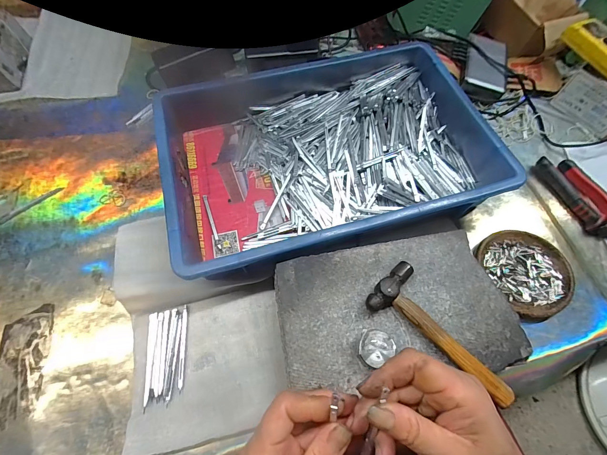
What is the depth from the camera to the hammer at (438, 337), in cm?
30.6
